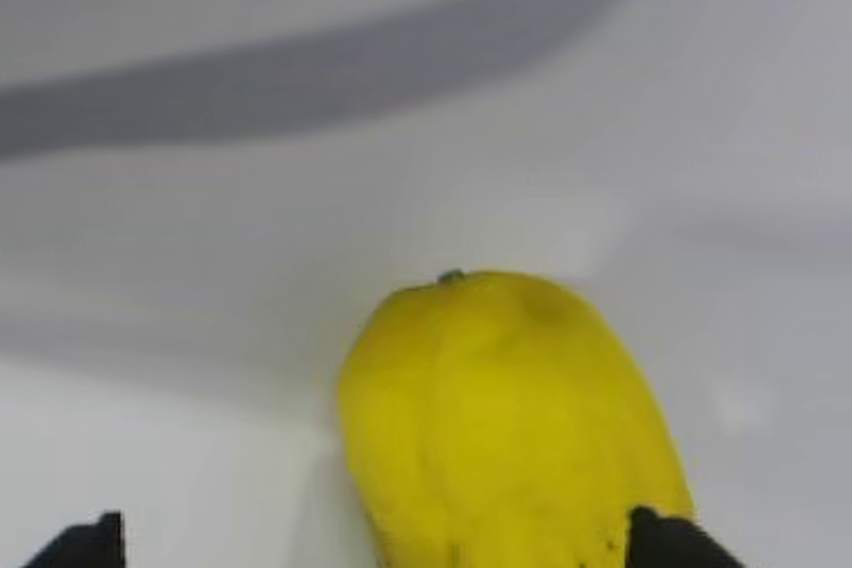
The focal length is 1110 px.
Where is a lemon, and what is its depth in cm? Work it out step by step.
Position in the image: (503, 428)
Edge pixels: (378, 551), (676, 455)
Size in the image = sqrt((676 - 378)^2 + (551 - 455)^2) = 313 px
Physical size: about 4.3 cm
Distance from the camera = focal length * physical size / size in the image = 1110 * 4.3 / 313 = 15.2 cm
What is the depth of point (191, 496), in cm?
17.7
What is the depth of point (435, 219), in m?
0.192
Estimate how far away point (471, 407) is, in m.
0.143
